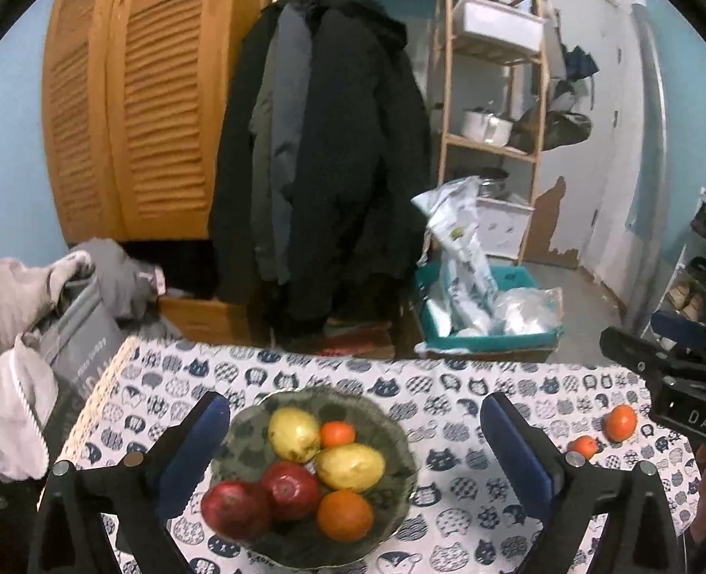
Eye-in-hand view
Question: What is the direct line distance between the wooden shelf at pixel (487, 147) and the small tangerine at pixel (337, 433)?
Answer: 0.773 m

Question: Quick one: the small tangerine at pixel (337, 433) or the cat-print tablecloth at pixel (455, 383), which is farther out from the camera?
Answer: the cat-print tablecloth

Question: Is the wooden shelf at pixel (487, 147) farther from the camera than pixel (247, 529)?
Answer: yes

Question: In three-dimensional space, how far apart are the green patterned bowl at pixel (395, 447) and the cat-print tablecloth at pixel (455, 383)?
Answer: 0.157 m

